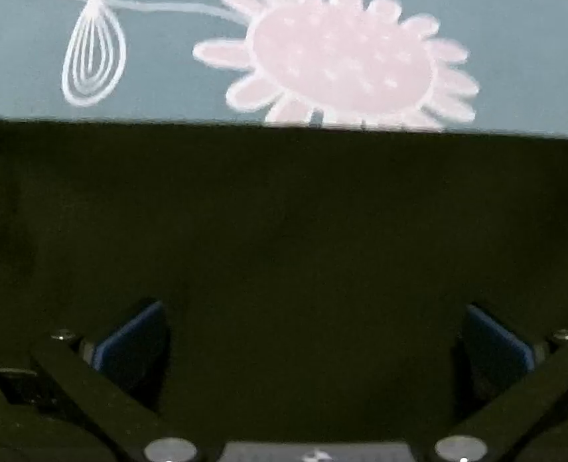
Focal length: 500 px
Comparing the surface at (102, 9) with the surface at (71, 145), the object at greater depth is the surface at (102, 9).
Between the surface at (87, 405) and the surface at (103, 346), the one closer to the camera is the surface at (87, 405).
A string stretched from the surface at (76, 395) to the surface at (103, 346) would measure 28 millimeters.
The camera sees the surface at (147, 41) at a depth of 231 millimeters.
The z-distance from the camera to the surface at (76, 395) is 79 millimeters.
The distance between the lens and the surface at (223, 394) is 149 millimeters.
